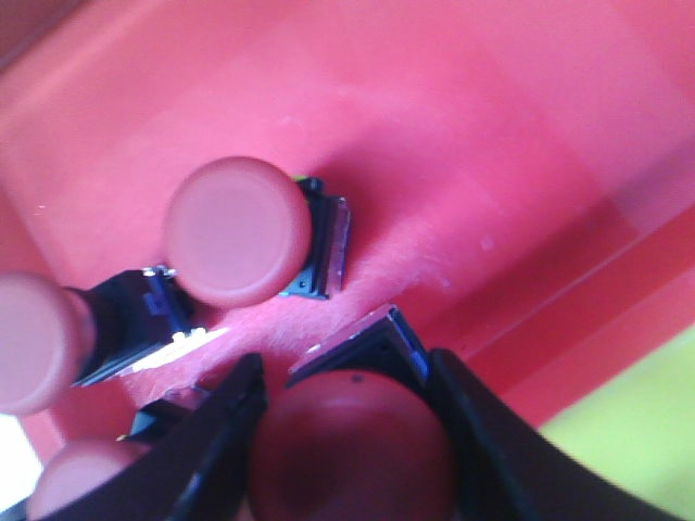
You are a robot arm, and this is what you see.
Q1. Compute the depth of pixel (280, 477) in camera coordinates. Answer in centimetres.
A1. ~8.7 cm.

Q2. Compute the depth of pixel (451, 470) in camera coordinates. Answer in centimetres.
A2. ~8.8 cm.

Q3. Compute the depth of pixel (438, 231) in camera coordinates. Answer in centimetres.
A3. ~20.0 cm.

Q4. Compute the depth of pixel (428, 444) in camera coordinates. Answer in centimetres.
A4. ~8.7 cm.

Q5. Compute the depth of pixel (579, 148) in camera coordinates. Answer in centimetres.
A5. ~19.2 cm.

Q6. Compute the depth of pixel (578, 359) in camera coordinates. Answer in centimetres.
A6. ~16.1 cm.

